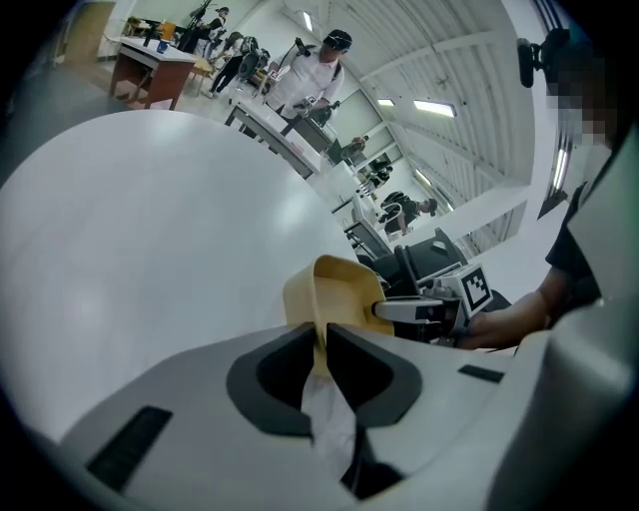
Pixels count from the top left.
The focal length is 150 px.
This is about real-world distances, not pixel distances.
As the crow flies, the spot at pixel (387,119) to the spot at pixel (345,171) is 3.79m.
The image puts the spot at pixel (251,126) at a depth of 0.74m.
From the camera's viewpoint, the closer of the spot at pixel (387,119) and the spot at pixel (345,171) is the spot at pixel (345,171).
